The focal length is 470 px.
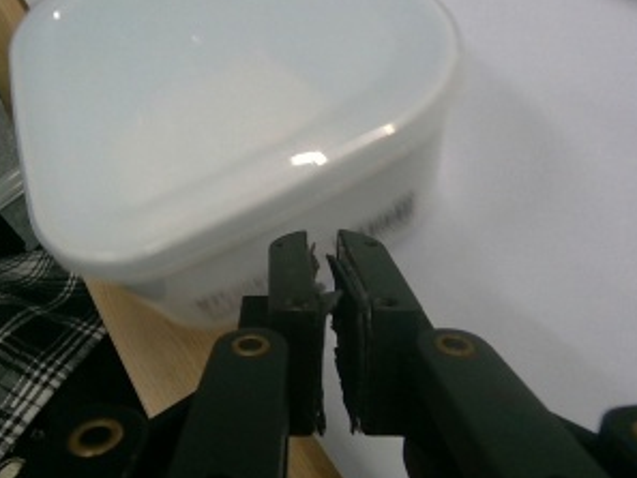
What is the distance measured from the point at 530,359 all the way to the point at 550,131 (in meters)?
0.08

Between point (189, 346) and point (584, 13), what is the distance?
7.95 inches

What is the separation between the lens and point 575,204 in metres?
0.16

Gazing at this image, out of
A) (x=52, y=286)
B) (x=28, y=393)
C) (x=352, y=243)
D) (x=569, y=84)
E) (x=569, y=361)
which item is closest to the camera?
(x=352, y=243)

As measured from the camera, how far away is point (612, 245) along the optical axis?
0.15 metres

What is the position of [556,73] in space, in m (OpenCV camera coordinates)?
(0.088, -0.062, 0.181)

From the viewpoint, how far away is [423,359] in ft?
0.22

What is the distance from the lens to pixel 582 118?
0.560 ft

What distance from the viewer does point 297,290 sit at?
79 mm

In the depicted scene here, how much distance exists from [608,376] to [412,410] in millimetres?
87

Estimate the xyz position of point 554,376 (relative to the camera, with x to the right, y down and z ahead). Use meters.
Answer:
(0.065, 0.038, 0.134)

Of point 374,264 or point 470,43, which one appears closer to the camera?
point 374,264

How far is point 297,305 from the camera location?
0.08 metres

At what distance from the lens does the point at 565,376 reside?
133 mm

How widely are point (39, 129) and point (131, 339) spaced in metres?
0.09

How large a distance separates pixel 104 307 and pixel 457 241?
0.14 m

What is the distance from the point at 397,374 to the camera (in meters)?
0.08

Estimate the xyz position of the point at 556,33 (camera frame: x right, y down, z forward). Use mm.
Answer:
(93, -81, 191)

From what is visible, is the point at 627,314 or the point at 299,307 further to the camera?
the point at 627,314

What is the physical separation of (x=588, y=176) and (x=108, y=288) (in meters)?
0.18

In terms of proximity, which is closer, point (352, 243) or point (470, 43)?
point (352, 243)

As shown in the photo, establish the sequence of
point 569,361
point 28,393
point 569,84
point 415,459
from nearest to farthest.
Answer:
point 415,459, point 569,361, point 569,84, point 28,393

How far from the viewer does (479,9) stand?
0.20 m
